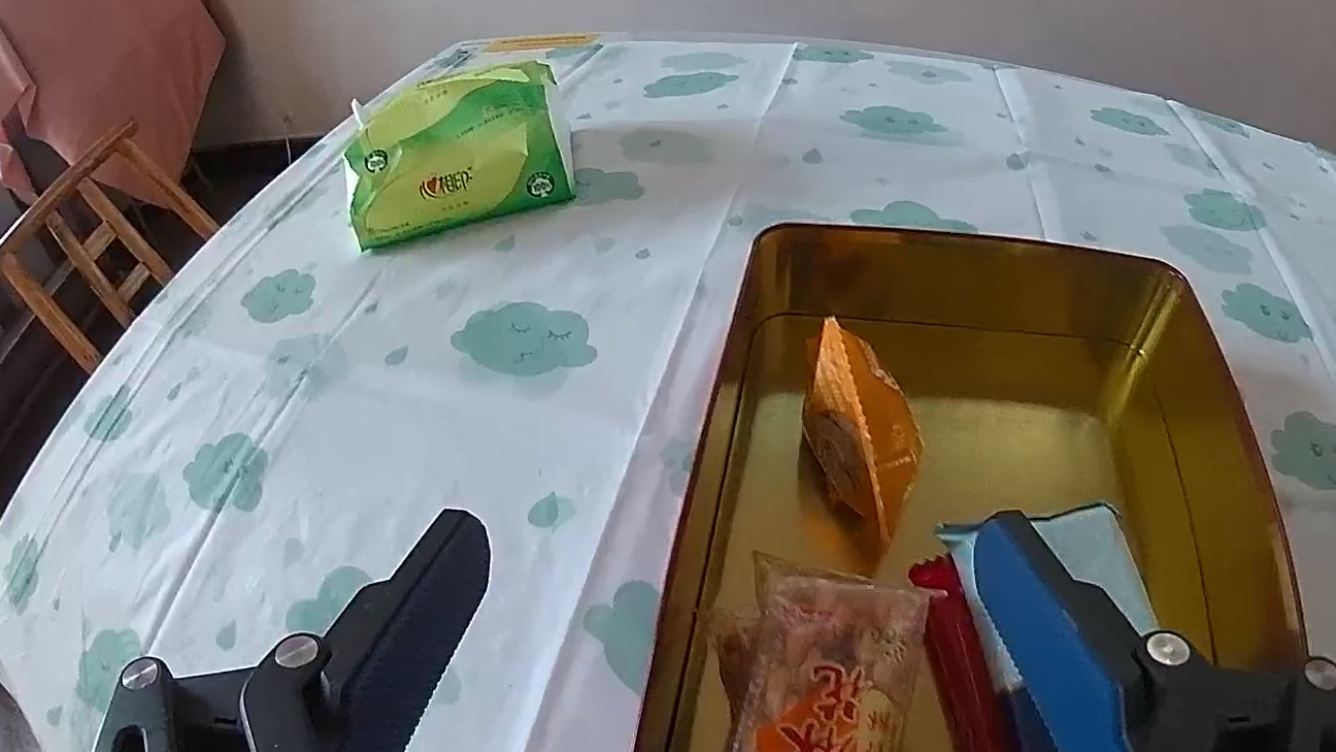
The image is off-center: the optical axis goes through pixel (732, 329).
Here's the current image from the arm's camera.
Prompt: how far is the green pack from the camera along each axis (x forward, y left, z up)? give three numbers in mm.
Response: (310, 148, 103)

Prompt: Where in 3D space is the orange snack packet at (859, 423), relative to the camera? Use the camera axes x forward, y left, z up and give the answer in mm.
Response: (178, -36, -24)

